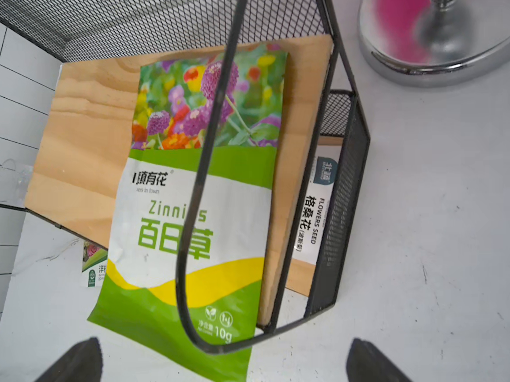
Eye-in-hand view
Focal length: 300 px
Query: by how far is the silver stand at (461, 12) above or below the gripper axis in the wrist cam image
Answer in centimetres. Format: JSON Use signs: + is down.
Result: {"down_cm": -10.1}
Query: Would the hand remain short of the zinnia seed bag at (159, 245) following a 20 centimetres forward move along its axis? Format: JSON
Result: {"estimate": false}
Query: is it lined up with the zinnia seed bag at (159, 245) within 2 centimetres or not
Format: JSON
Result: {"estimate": false}
